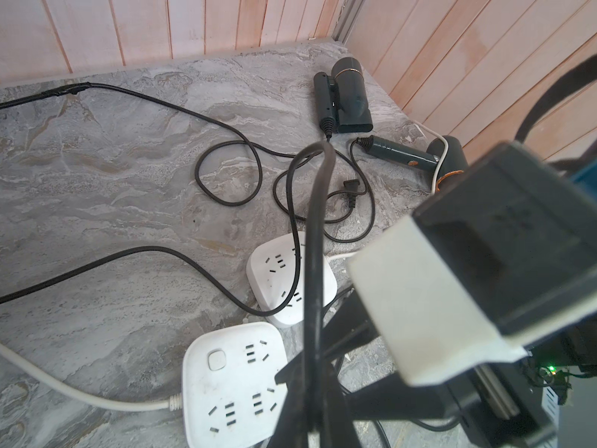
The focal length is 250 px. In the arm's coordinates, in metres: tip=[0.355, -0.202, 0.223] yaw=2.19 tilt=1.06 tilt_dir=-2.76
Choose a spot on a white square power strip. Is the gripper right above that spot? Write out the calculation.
White square power strip: pixel (234, 360)
Where the gripper would land: (314, 374)
Error right in the image ≈ -0.009 m
Error up in the image ≈ 0.020 m
Image right, in the arm's axes = (cos(yaw), sin(yaw)) = (cos(2.19), sin(2.19)) = (-0.580, 0.814)
Image up, in the arm's axes = (-sin(yaw), cos(yaw)) = (-0.814, -0.580)
Move = error right × image right + error up × image up = -0.009 × (-0.580, 0.814) + 0.020 × (-0.814, -0.580) = (-0.011, -0.019) m
New position = tip + move = (0.355, -0.202) + (-0.011, -0.019) = (0.344, -0.221) m
Length of the move = √((-0.011)² + (-0.019)²) = 0.022 m
Lined up (within 0.02 m)? 0.022 ≥ 0.02, so no
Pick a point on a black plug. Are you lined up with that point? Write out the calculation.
Black plug: pixel (352, 184)
Where the gripper would land: (314, 374)
Error right in the image ≈ 0.145 m
Error up in the image ≈ 0.280 m
Image right, in the arm's axes = (cos(yaw), sin(yaw)) = (cos(2.19), sin(2.19)) = (-0.580, 0.814)
Image up, in the arm's axes = (-sin(yaw), cos(yaw)) = (-0.814, -0.580)
Move = error right × image right + error up × image up = 0.145 × (-0.580, 0.814) + 0.280 × (-0.814, -0.580) = (-0.312, -0.044) m
New position = tip + move = (0.355, -0.202) + (-0.312, -0.044) = (0.043, -0.246) m
Length of the move = √((-0.312)² + (-0.044)²) = 0.315 m
Lined up (within 0.02 m)? 0.315 ≥ 0.02, so no
